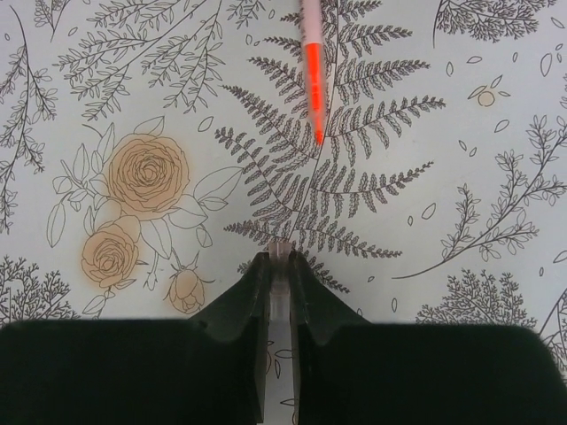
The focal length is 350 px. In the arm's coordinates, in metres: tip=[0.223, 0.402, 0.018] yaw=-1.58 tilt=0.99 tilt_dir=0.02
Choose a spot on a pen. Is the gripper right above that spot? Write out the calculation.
Pen: at (312, 22)
Spot straight below the gripper: (281, 260)
Offset right in the image ≈ 0.014 m
Offset up in the image ≈ 0.109 m
Image right, in the arm's axes = (cos(yaw), sin(yaw)) = (cos(-1.58), sin(-1.58)) = (-0.009, -1.000)
Image up, in the arm's axes = (-sin(yaw), cos(yaw)) = (1.000, -0.009)
Move = offset right × image right + offset up × image up = 0.014 × (-0.009, -1.000) + 0.109 × (1.000, -0.009) = (0.109, -0.015) m
Target = tip + move = (0.223, 0.402) + (0.109, -0.015) = (0.332, 0.387) m
Distance to move = √(0.109² + (-0.015)²) = 0.110 m
Lined up (within 0.02 m)? 0.110 ≥ 0.02, so no
